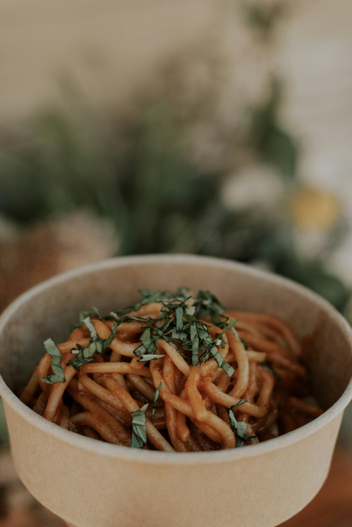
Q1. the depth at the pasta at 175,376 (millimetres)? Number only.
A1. 301

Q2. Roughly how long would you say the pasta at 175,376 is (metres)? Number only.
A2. 0.115

